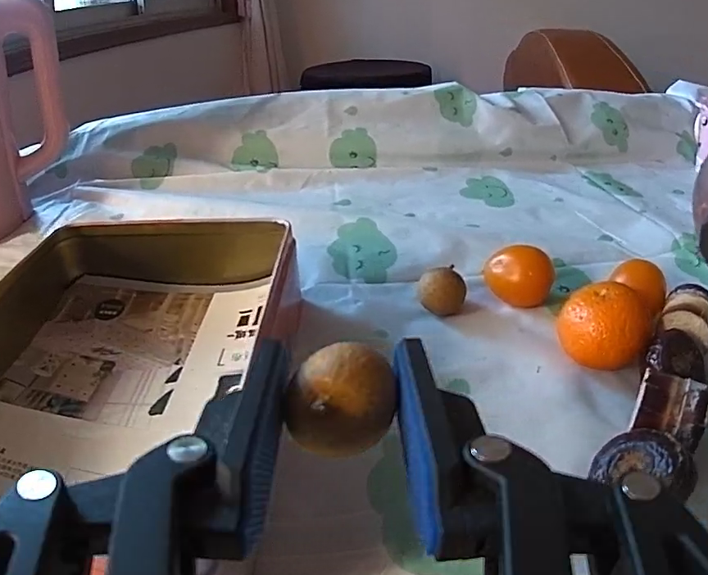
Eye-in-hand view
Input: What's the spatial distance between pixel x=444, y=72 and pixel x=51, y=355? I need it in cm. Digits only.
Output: 253
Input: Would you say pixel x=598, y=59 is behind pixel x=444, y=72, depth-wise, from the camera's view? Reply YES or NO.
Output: NO.
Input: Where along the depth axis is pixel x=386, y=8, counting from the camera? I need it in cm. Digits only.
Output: 228
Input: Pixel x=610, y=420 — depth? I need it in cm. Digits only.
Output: 19
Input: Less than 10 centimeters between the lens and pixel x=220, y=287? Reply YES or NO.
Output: NO.
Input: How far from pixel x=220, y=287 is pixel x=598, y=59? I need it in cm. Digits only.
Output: 145
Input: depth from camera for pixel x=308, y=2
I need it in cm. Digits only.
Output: 233
